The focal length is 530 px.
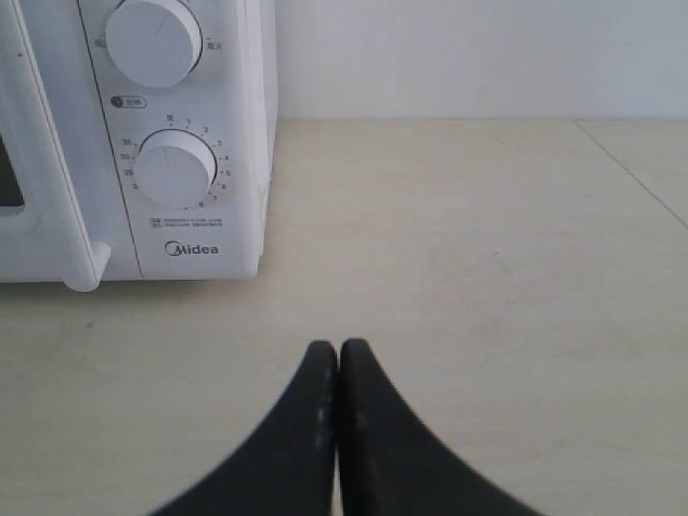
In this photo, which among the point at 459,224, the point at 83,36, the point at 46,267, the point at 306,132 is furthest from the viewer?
the point at 306,132

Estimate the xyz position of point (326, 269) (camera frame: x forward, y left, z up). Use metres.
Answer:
(0.424, 0.014, -0.009)

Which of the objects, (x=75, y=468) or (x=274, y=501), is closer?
(x=274, y=501)

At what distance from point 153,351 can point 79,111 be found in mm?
155

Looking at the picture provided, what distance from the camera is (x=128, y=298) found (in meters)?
0.39

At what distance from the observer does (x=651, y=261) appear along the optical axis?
0.45 m

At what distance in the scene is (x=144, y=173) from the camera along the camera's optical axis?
311mm

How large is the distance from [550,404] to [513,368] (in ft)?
0.10

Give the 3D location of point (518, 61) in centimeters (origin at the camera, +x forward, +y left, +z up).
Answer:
(62.6, -20.6, 23.2)

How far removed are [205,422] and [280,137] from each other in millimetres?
389

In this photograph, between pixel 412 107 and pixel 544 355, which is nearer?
pixel 544 355

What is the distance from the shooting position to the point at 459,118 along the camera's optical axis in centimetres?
66.9

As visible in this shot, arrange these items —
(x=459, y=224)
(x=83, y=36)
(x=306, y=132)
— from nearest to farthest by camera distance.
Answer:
(x=83, y=36) < (x=459, y=224) < (x=306, y=132)

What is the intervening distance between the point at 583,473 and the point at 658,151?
0.46 metres

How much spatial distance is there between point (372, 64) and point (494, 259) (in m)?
0.30

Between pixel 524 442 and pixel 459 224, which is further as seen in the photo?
pixel 459 224

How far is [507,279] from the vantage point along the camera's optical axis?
42.0 centimetres

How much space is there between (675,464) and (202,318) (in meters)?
0.30

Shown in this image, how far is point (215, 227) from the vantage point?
13.92 inches

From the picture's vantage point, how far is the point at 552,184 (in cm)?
54.5

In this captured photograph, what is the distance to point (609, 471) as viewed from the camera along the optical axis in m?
0.29

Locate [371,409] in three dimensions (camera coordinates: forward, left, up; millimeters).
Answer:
(88, -4, -24)

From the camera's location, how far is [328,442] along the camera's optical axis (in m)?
0.08
